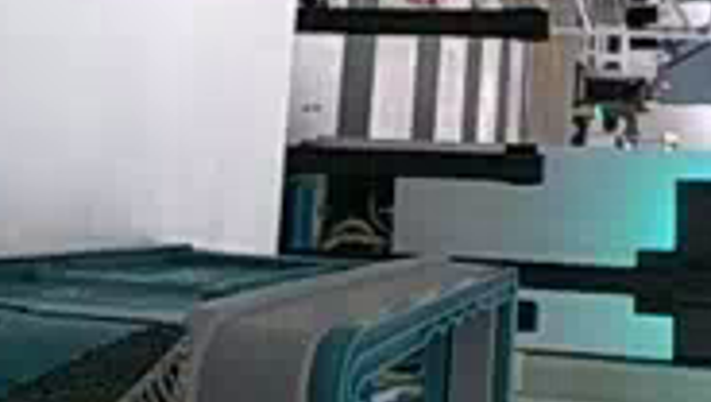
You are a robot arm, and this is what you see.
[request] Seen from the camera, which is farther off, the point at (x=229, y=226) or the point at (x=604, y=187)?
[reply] the point at (x=604, y=187)
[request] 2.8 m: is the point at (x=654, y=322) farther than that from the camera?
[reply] no
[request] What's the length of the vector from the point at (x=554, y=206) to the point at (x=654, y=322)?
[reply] ~0.41 m
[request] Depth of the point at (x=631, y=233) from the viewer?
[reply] ~2.17 m
